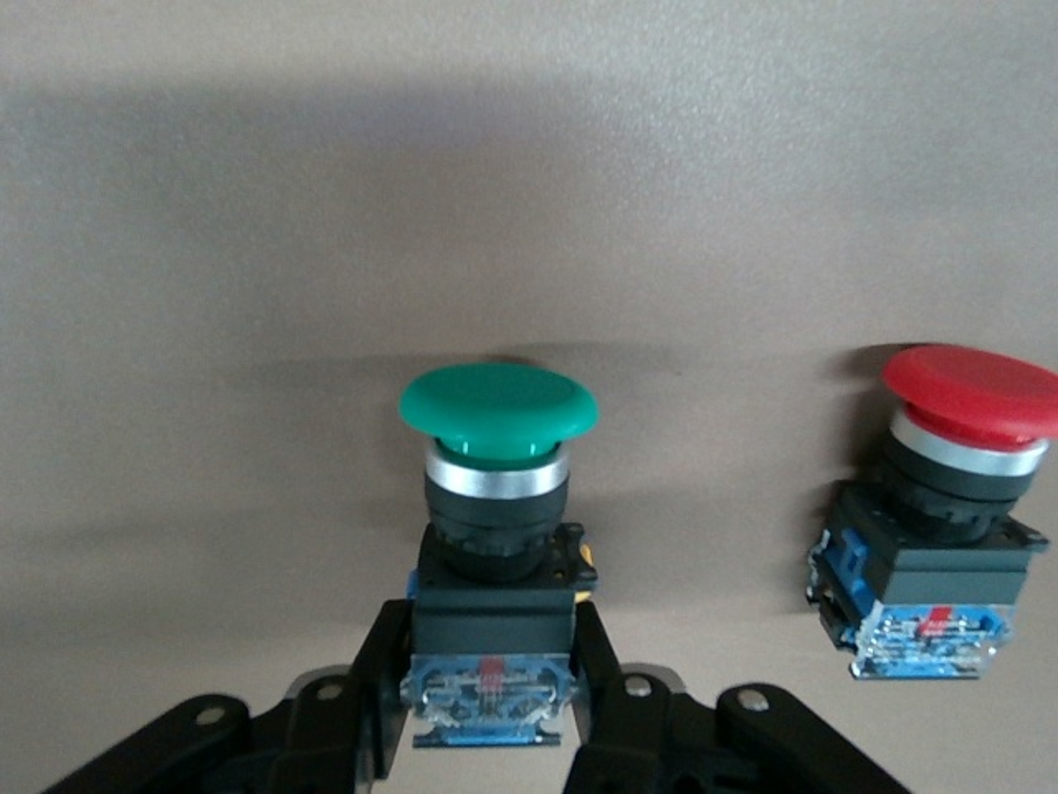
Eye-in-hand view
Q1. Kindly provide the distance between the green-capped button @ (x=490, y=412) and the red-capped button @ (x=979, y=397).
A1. Around 9.7 cm.

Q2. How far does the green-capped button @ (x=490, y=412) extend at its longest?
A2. Around 3.7 cm.

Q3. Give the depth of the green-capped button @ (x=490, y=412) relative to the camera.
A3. Around 11.7 cm.

